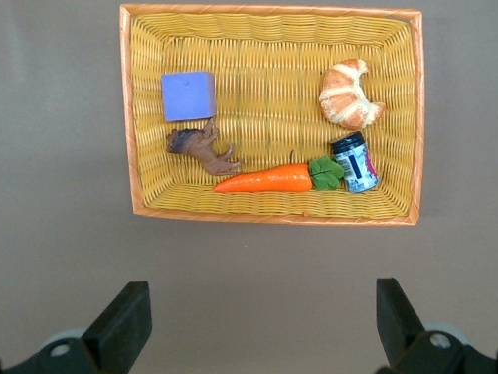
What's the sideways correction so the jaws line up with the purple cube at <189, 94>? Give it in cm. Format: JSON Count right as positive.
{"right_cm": -11.9}

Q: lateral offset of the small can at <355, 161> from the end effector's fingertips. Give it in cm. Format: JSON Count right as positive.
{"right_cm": 10.2}

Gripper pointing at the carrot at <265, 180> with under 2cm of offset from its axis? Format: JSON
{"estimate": false}

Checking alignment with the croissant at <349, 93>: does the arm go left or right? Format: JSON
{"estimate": "right"}

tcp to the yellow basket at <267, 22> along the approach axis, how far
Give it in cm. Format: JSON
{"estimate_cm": 36.6}

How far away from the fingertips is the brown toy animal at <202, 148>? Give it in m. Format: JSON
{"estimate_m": 0.402}

